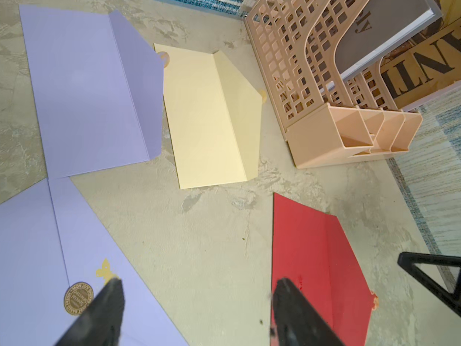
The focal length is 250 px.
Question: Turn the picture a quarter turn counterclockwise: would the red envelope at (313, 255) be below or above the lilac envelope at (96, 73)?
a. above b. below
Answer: a.

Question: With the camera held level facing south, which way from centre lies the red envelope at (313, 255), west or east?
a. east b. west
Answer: b.

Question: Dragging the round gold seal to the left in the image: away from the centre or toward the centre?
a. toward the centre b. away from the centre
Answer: b.

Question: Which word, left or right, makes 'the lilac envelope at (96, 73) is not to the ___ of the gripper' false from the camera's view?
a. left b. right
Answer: a.

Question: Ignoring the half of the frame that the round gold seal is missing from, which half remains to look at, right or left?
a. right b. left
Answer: b.

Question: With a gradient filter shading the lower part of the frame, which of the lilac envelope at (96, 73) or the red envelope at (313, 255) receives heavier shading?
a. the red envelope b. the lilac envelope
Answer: a.

